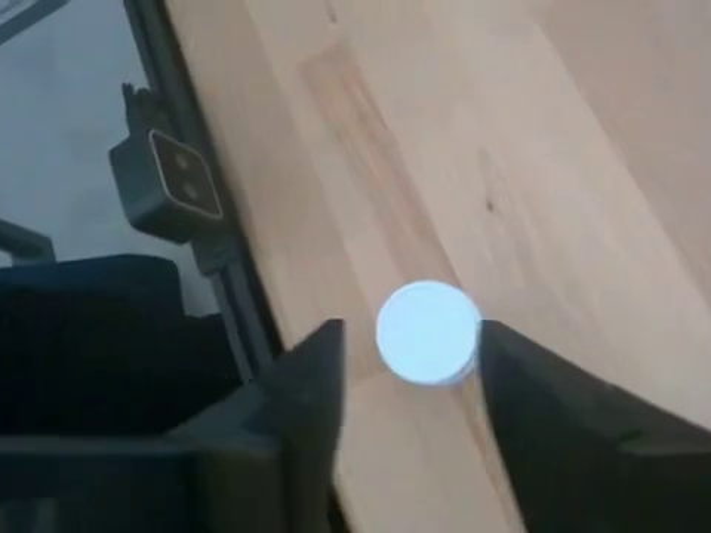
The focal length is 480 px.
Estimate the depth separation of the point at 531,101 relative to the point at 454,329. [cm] 7.3
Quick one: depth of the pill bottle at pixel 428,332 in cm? 16.2
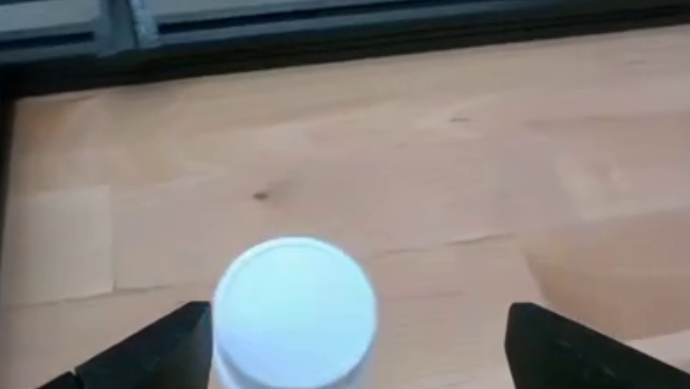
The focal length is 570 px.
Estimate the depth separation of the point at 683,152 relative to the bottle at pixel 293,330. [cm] 14.3
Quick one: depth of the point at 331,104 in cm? 24.8
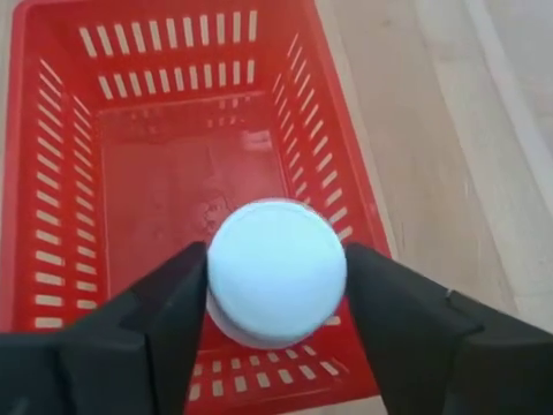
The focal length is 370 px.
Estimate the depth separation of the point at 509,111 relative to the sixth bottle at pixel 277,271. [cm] 11.8
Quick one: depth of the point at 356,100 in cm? 19.9
